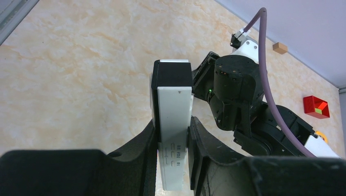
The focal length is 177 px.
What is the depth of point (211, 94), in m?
0.32
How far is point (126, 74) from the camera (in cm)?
39.9
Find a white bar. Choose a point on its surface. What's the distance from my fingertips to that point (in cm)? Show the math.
Where the fingertips would meet: pixel (176, 121), depth: about 14.9 cm
White bar: pixel (175, 102), depth: about 9.8 cm
Ahead = object depth - fingertip depth = 9.8 - 14.9 = -5.1 cm
Right of the fingertips: about 0.0 cm
Down from the fingertips: about -1.7 cm
Straight-line distance = sqrt(ahead^2 + right^2 + down^2) = sqrt((-5.1)^2 + 0.0^2 + (-1.7)^2) = 5.4 cm
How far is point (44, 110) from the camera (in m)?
0.32
